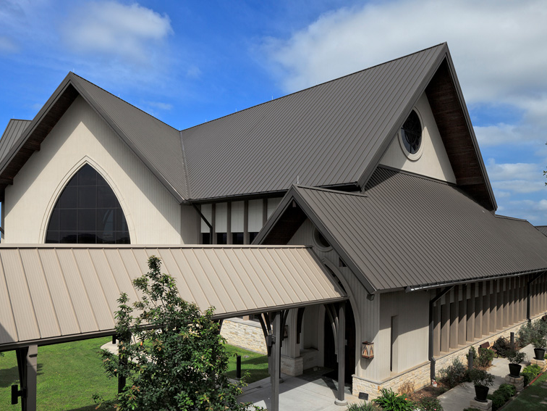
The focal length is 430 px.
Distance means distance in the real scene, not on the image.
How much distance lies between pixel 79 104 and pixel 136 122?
3.02m

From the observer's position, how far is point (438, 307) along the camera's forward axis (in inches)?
584

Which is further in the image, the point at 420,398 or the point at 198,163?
the point at 198,163

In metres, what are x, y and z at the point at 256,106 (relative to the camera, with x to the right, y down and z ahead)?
(-1.04, -6.03, 26.30)

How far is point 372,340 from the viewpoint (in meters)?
12.0

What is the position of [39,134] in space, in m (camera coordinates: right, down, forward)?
(-12.26, -3.72, 22.22)

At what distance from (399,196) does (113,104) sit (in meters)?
16.0

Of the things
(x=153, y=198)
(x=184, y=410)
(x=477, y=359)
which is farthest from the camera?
(x=153, y=198)

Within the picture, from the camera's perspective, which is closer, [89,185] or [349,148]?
[349,148]

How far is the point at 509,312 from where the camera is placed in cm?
2113

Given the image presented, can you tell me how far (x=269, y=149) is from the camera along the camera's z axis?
20.4 meters

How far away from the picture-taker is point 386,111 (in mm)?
17244

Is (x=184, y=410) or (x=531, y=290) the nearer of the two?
(x=184, y=410)

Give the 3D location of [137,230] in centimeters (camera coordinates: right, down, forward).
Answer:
(-667, 124, 2083)

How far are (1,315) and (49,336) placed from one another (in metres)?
0.83

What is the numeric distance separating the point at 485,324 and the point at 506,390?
20.8 feet

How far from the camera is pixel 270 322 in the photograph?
35.8 feet

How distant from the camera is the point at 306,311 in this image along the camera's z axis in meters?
16.0

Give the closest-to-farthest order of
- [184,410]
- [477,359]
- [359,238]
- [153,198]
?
[184,410] → [359,238] → [477,359] → [153,198]

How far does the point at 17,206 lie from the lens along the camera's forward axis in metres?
23.2

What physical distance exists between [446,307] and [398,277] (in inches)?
200

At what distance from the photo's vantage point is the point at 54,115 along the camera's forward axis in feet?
72.2

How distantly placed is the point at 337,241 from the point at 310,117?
10757 millimetres
